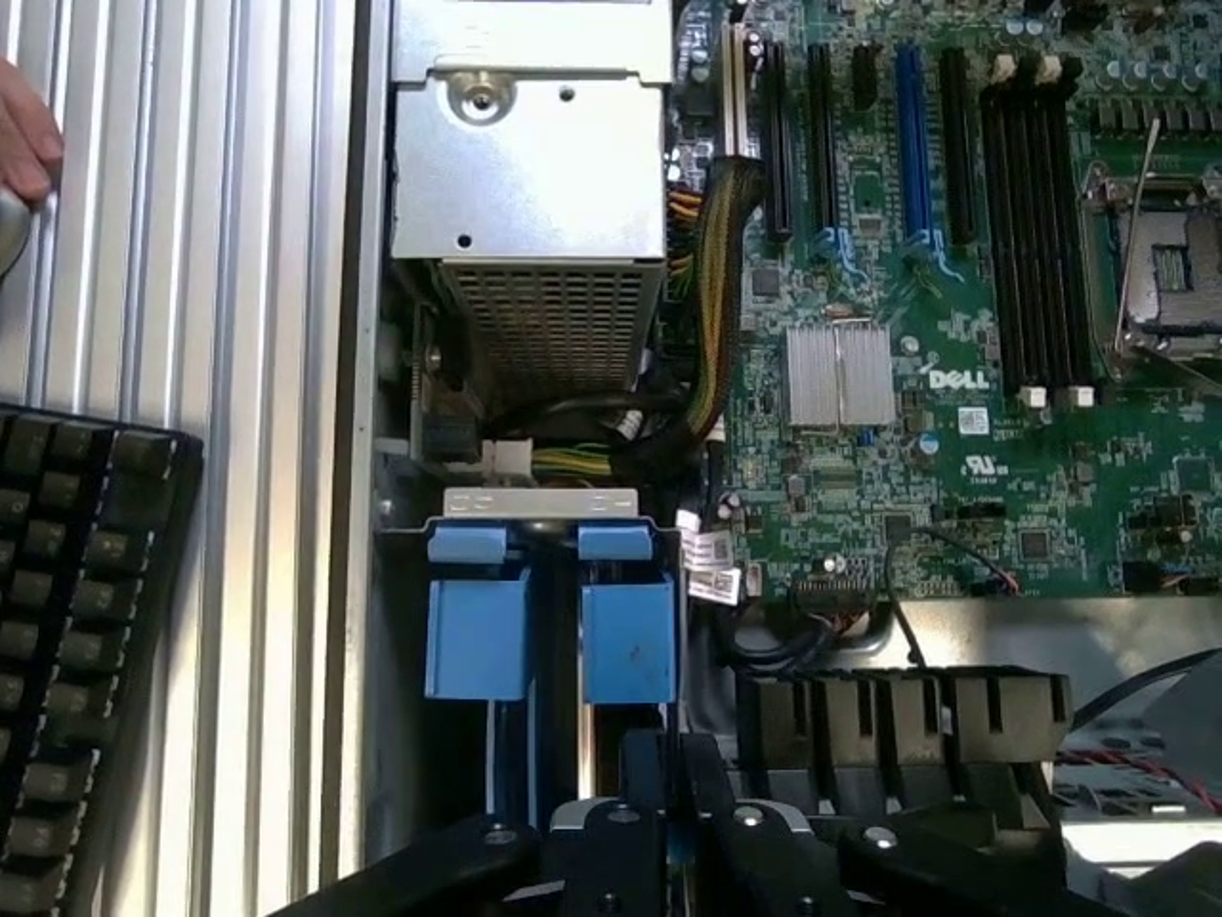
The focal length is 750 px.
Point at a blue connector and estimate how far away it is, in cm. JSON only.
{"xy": [923, 237], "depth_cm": 31.4}
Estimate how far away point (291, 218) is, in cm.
34.7
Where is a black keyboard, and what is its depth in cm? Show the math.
Pixel: (96, 491)
Edges: (101, 423), (101, 868)
Size in pixels = 868 − 423 = 445 px
Physical size ≈ 17.6 cm
Depth = focal length × physical size / size in pixels = 750 × 17.6 / 445 = 29.7 cm
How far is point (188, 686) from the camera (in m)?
0.32
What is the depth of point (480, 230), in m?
0.17
